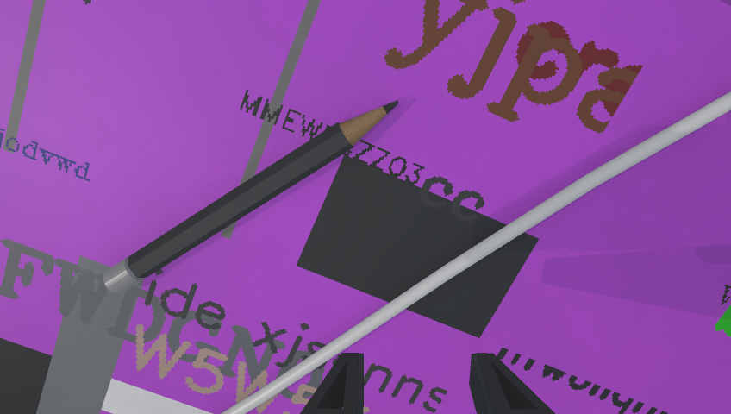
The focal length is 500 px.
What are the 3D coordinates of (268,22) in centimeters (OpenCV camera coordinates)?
(-2.7, -5.2, 14.2)

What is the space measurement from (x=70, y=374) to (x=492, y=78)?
177mm

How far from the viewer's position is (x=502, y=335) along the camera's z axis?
175 millimetres

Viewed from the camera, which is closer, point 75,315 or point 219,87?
point 219,87

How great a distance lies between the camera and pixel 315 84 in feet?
0.48

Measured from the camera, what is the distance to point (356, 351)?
177 millimetres

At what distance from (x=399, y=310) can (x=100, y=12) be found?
0.13 m

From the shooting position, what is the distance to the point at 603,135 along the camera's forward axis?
0.497 ft

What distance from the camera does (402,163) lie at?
15.5 cm

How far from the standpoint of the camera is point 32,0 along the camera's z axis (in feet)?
0.46

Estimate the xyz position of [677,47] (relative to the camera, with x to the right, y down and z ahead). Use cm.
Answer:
(8.8, -4.5, 14.3)

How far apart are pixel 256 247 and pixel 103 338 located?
66 mm

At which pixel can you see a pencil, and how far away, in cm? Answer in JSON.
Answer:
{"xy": [242, 199], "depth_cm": 15.0}

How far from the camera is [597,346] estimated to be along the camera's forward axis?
0.576ft

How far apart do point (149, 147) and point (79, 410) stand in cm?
10.7

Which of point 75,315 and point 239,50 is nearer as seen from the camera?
point 239,50

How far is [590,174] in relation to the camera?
15.2cm
